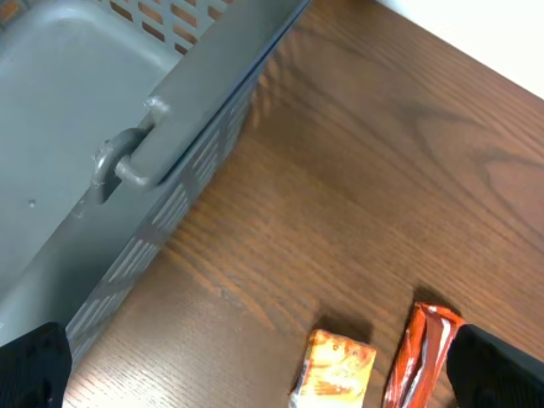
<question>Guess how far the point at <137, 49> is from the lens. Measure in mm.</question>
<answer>354 mm</answer>
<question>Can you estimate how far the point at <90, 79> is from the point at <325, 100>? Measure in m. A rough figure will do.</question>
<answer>0.22 m</answer>
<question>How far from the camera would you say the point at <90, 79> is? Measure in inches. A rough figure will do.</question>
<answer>13 in</answer>
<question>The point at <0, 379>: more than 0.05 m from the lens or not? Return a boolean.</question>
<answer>true</answer>
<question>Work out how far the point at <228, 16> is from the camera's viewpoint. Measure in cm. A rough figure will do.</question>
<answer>17 cm</answer>
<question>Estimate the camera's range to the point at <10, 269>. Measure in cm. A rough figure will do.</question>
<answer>30 cm</answer>
